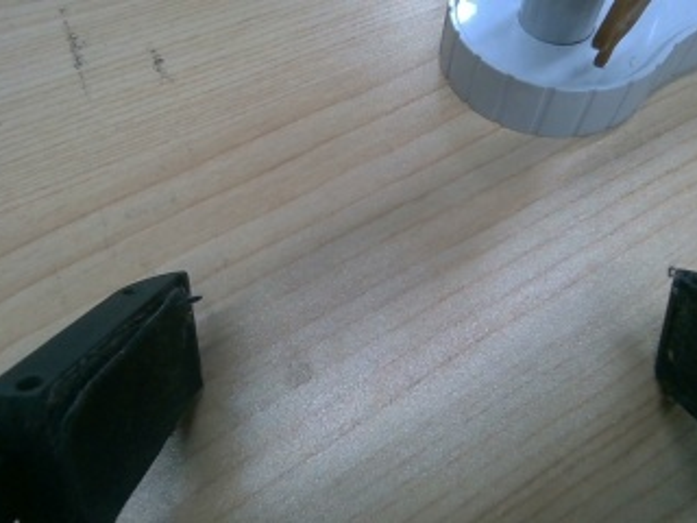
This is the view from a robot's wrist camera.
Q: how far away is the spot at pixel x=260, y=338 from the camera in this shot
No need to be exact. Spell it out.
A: ten centimetres
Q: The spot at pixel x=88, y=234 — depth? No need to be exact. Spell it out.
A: eleven centimetres
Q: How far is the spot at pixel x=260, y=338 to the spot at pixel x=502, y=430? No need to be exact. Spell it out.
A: five centimetres
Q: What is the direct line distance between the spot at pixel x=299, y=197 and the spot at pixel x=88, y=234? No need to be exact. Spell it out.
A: five centimetres
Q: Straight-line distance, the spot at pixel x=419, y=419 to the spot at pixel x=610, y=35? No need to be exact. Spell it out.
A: eight centimetres
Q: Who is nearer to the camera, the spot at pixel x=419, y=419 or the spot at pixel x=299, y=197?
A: the spot at pixel x=419, y=419
